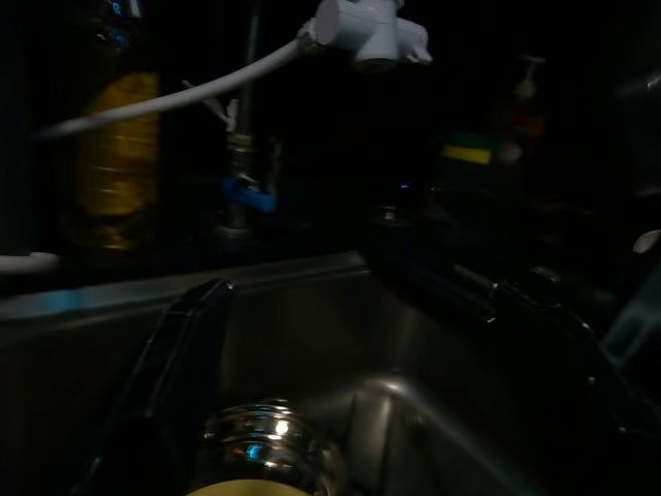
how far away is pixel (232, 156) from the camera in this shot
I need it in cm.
~42.4 centimetres
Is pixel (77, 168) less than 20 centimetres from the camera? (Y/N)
N
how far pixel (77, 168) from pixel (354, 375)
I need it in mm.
~380 millimetres
